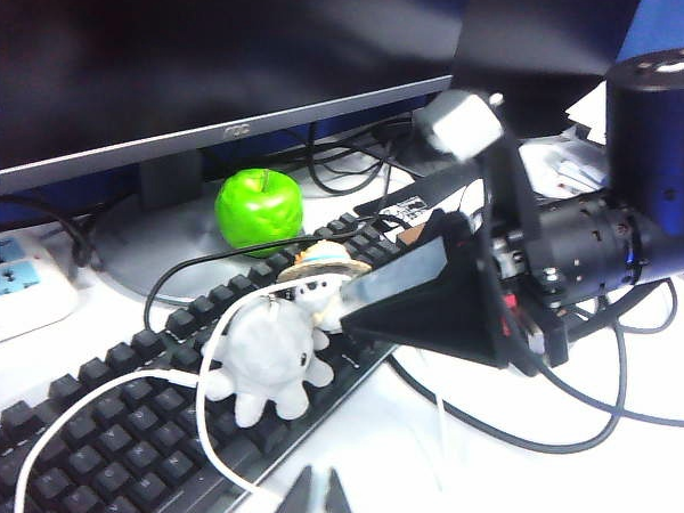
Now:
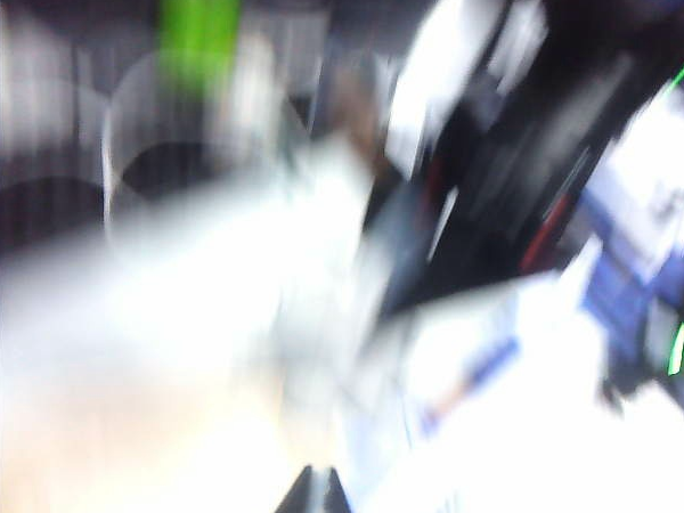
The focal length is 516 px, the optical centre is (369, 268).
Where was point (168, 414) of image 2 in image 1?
out of view
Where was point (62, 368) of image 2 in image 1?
out of view
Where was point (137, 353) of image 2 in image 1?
out of view
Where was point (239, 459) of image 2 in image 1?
out of view
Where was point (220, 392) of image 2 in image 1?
out of view
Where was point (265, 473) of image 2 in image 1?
out of view
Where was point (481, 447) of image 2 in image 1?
out of view
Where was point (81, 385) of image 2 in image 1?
out of view
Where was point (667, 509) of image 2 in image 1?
out of view
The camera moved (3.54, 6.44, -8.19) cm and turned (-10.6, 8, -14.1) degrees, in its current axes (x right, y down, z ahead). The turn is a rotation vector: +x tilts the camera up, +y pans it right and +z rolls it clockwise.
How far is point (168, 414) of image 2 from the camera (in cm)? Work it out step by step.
In image 1: out of view, so can't triangulate
Estimated depth ≈ 35.1 cm
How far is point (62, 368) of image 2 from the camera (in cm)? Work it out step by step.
In image 1: out of view, so can't triangulate
Estimated depth ≈ 34.0 cm
